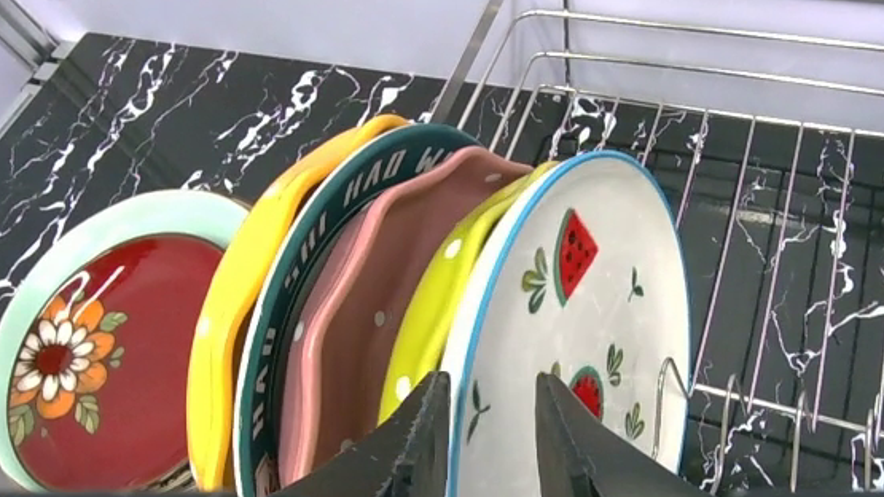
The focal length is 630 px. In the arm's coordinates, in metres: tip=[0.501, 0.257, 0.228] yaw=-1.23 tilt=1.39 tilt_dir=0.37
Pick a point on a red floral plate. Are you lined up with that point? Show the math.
Red floral plate: pixel (86, 368)
Spot straight below the gripper: (529, 470)
Offset right in the image ≈ -0.274 m
Offset up in the image ≈ 0.095 m
Image right, in the arm's axes = (cos(yaw), sin(yaw)) = (cos(-1.23), sin(-1.23)) = (0.334, -0.942)
Image up, in the arm's axes = (-sin(yaw), cos(yaw)) = (0.942, 0.334)
Move = offset right × image right + offset up × image up = -0.274 × (0.334, -0.942) + 0.095 × (0.942, 0.334) = (-0.002, 0.290) m
Target = tip + move = (0.501, 0.257) + (-0.002, 0.290) = (0.499, 0.547) m
Distance to move = √((-0.002)² + 0.290²) = 0.290 m
Lined up (within 0.02 m)? 0.290 ≥ 0.02, so no
